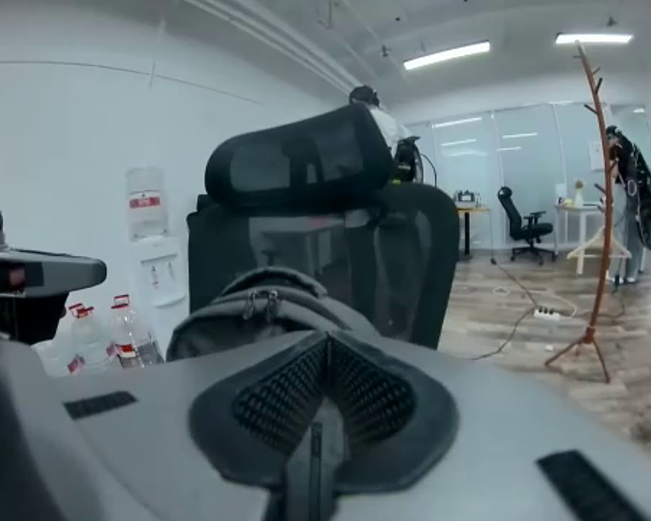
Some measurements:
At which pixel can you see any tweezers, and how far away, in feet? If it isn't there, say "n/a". n/a
please estimate depth for the point at (x=283, y=134) 1.2 feet
Please report the distance between the lens and the backpack near (x=255, y=300). If it isn't there, say "n/a". 0.8 feet
